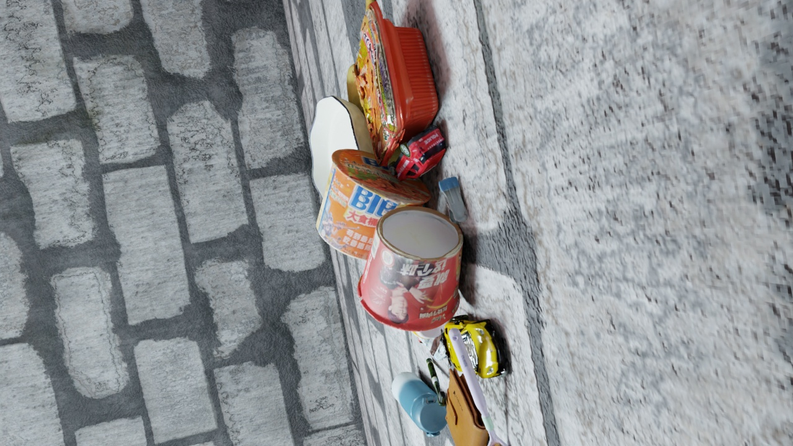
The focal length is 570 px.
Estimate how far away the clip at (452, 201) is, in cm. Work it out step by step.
Edge pixels: (447, 177), (460, 222)
True size parallel to the image plane ~ 5.7 cm
Apparent size = sqrt((460 - 447)**2 + (222 - 177)**2) = 47 px
Depth = focal length * true size / apparent size = 570 * 5.7 / 47 = 69.1 cm
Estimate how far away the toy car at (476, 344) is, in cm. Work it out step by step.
Edge pixels: (445, 346), (502, 347)
True size parallel to the image plane ~ 7.0 cm
Apparent size = sqrt((502 - 445)**2 + (347 - 346)**2) = 57 px
Depth = focal length * true size / apparent size = 570 * 7.0 / 57 = 70.0 cm
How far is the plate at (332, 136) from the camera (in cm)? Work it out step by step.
Edge pixels: (316, 104), (323, 196)
True size parallel to the image plane ~ 15.6 cm
Apparent size = sqrt((323 - 316)**2 + (196 - 104)**2) = 92 px
Depth = focal length * true size / apparent size = 570 * 15.6 / 92 = 96.7 cm
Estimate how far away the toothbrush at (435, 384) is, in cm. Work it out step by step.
Edge pixels: (428, 357), (444, 406)
True size parallel to the image plane ~ 8.3 cm
Apparent size = sqrt((444 - 428)**2 + (406 - 357)**2) = 52 px
Depth = focal length * true size / apparent size = 570 * 8.3 / 52 = 91.0 cm
